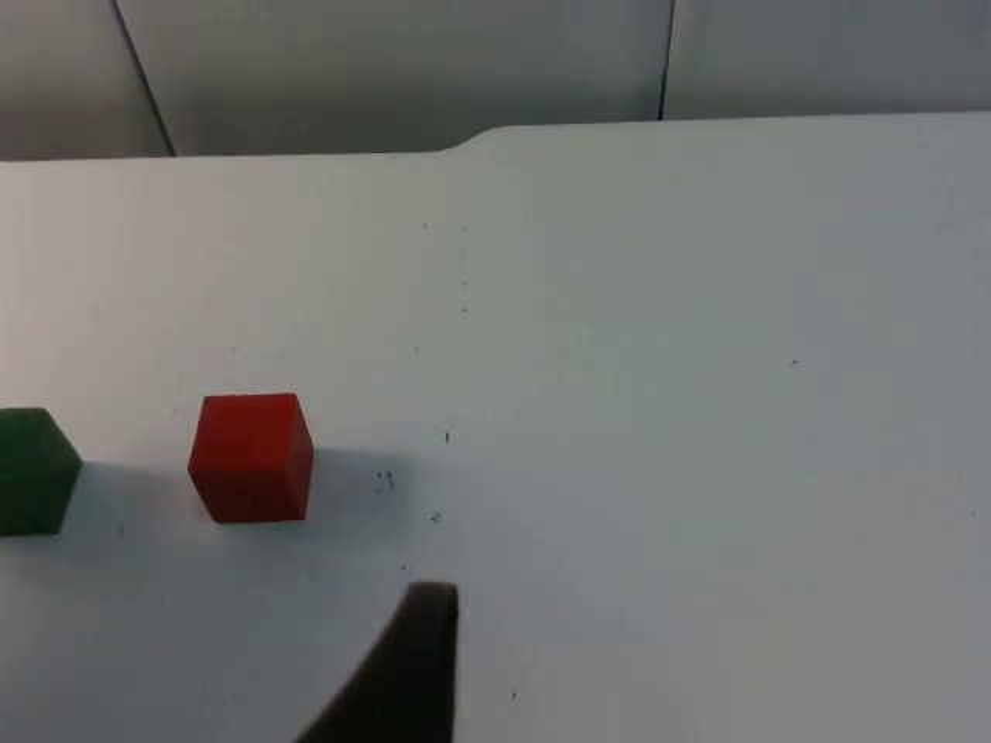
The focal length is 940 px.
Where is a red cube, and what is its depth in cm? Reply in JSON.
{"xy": [251, 455], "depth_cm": 48.1}
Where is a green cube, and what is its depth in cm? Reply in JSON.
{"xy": [34, 471], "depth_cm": 49.1}
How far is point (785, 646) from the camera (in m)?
0.46
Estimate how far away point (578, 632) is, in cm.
46.4
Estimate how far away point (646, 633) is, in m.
0.46
